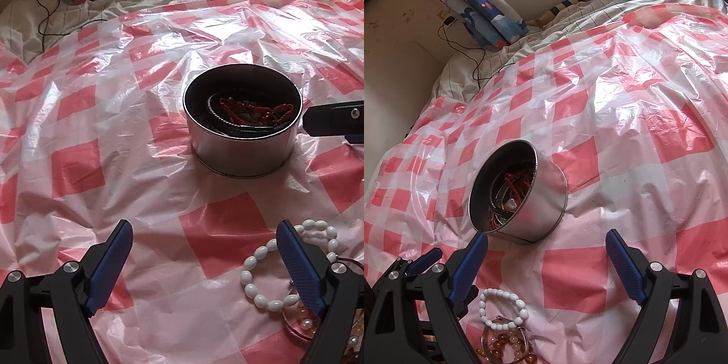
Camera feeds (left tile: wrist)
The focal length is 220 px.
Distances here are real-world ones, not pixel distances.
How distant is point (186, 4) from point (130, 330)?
62.6 cm.
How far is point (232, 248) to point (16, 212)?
21.0 cm.
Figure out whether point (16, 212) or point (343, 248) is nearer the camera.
Point (343, 248).
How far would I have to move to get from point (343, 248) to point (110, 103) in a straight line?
26.9 cm.
